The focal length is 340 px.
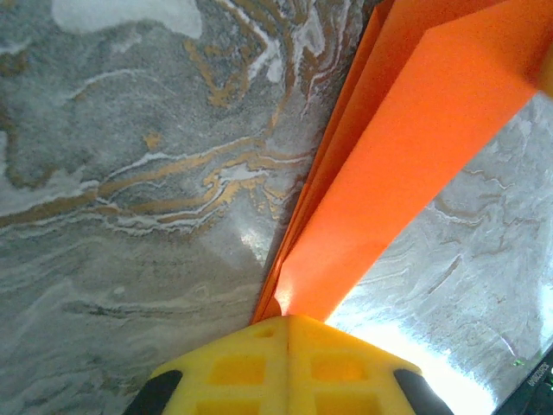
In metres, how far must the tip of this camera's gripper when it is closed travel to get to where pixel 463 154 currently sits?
0.07

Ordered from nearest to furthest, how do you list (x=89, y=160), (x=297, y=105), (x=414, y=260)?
(x=89, y=160)
(x=297, y=105)
(x=414, y=260)

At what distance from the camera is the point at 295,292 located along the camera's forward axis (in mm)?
88

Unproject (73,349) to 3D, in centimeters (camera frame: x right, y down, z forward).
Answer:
(-3.8, 2.6, 6.2)

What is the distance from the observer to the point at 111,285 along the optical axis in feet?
0.20

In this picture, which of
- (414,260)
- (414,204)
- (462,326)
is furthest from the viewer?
(462,326)

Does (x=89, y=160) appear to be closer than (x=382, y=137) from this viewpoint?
Yes

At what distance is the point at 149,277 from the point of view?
2.60 inches

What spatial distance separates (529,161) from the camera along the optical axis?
16.4 cm

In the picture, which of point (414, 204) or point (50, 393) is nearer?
point (50, 393)

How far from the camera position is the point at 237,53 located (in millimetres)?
63

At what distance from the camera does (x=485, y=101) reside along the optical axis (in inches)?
3.30

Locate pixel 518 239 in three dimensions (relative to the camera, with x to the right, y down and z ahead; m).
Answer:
(0.135, 0.018, 0.190)

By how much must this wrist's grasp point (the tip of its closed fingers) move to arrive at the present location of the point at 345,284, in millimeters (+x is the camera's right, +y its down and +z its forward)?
(18, -12, 7)

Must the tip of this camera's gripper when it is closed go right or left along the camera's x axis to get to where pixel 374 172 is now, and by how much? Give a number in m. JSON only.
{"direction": "right", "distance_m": 0.022}

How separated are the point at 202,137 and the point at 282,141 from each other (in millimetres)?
19

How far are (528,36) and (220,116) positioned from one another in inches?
2.74

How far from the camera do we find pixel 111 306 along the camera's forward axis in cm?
6.3

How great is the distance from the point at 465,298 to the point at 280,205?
0.14 metres

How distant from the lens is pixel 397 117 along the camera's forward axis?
0.08m

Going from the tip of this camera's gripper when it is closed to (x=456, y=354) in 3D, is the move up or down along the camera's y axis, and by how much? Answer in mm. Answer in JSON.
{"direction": "down", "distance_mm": 47}

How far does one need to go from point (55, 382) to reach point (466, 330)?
193 millimetres

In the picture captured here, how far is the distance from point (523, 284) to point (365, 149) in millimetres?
212

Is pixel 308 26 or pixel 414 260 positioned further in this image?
pixel 414 260

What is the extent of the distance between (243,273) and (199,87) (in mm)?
42

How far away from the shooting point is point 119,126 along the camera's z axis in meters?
0.06

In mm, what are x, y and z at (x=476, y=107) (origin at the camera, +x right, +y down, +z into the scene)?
(50, -25, 85)
